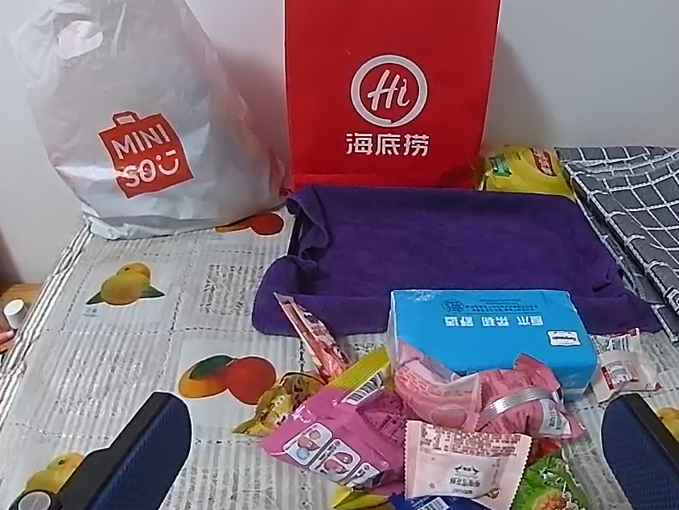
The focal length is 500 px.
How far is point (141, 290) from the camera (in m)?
0.460
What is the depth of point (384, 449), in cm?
29.1
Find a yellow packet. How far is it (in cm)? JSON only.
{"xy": [533, 171], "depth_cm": 63.6}
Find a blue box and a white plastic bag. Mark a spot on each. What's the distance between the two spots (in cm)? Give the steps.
Blue box: pixel (471, 330), depth ≈ 36.4 cm
White plastic bag: pixel (145, 126), depth ≈ 45.4 cm
Difference across the image ≈ 36.9 cm
Depth difference = 45.4 − 36.4 = 9.0 cm
Total distance = √(difference across the image² + depth difference²) = √(36.9² + 9.0²) = 38.0 cm
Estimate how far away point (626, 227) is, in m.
0.514
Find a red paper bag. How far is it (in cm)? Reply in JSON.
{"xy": [386, 61], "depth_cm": 50.4}
